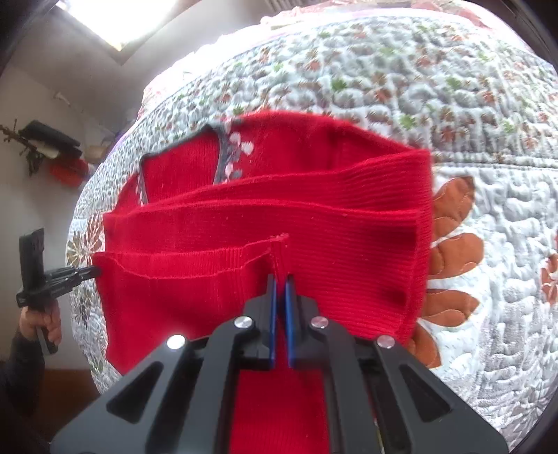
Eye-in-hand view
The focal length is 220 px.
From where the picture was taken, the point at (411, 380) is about 4.7 centimeters away.
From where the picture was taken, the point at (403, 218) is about 10.6 centimeters away.
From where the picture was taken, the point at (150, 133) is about 26.7 centimeters away.
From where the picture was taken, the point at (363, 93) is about 13.5 centimeters away.
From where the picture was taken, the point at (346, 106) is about 14.3 centimeters away.
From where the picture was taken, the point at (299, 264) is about 14.2 centimeters away.
